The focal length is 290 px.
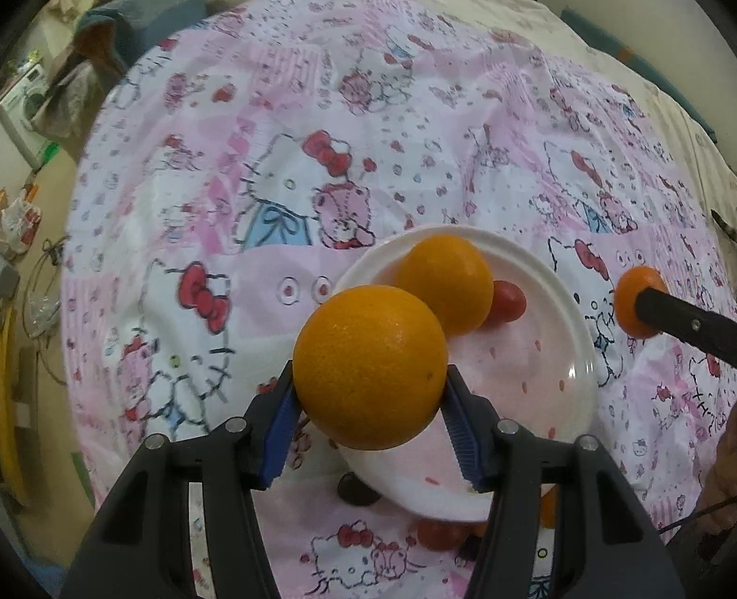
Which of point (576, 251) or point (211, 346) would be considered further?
point (576, 251)

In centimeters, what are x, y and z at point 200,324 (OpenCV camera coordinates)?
(-10.4, 1.6, 15.9)

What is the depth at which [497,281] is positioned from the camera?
0.19 metres

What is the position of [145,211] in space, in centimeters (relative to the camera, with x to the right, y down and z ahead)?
(-18.1, -7.1, 17.7)

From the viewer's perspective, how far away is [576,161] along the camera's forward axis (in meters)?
0.27

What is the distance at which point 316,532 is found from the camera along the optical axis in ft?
0.44

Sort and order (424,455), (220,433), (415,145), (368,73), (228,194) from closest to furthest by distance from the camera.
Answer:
(220,433) < (424,455) < (228,194) < (415,145) < (368,73)

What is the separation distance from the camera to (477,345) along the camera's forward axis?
0.19 meters

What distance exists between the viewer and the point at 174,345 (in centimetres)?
15.0

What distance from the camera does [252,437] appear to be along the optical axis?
0.07 metres

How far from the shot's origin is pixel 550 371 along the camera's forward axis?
0.606 ft

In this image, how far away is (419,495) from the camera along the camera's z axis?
0.421 feet

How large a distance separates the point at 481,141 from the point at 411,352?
0.818ft

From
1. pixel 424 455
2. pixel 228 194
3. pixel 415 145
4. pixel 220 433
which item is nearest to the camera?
pixel 220 433

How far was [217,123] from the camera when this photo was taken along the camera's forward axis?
0.740 ft

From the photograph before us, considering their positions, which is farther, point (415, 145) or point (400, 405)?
point (415, 145)

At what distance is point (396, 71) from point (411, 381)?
366mm

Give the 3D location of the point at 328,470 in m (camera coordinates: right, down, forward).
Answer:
(-0.024, 0.100, 0.149)

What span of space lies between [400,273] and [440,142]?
0.498 feet

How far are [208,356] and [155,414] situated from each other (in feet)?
0.18

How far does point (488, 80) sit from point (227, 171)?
13.78 inches

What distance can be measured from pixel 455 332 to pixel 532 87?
16.65 inches
